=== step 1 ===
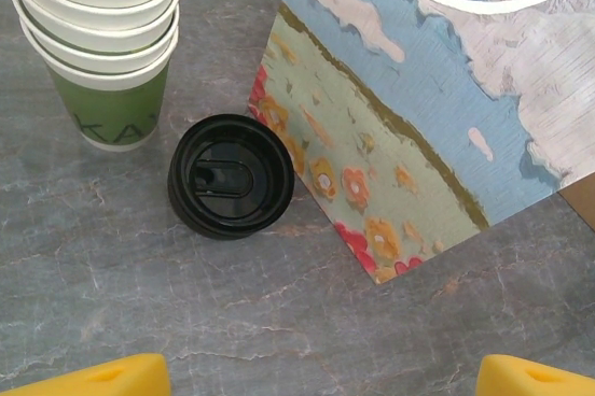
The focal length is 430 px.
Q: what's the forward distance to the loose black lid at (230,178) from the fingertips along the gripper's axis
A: 23.1 centimetres
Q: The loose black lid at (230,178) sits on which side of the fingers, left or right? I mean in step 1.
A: left
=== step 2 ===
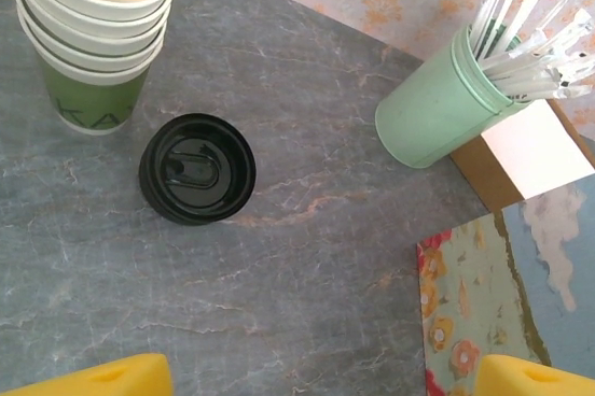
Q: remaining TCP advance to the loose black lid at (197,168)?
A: 26.8 centimetres
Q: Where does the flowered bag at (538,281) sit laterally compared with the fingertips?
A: right: 18.0 centimetres
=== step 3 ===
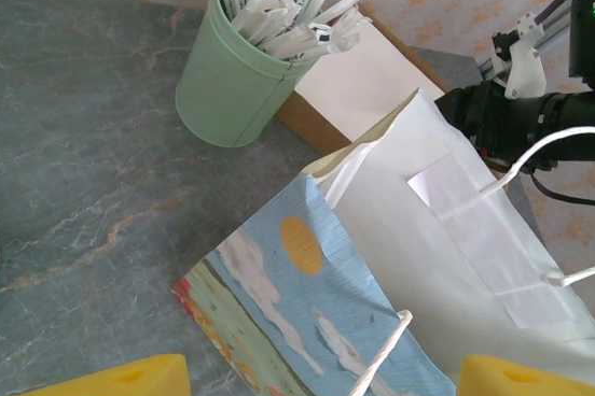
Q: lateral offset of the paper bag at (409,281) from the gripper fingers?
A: right: 6.9 centimetres
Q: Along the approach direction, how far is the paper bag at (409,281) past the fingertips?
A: 21.4 centimetres
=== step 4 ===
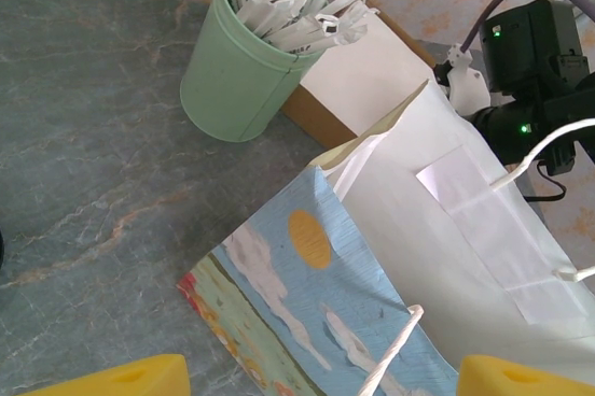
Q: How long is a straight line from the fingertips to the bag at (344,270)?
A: 9.6 centimetres
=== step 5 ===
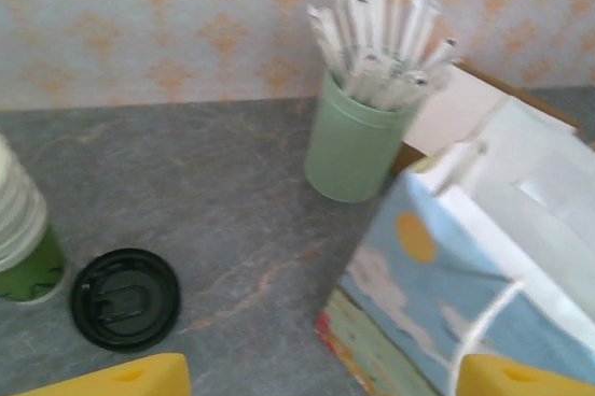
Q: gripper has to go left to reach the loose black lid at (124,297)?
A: yes
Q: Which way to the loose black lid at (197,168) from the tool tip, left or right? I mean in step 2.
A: left
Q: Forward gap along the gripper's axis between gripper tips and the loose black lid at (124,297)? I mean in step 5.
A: 23.9 centimetres
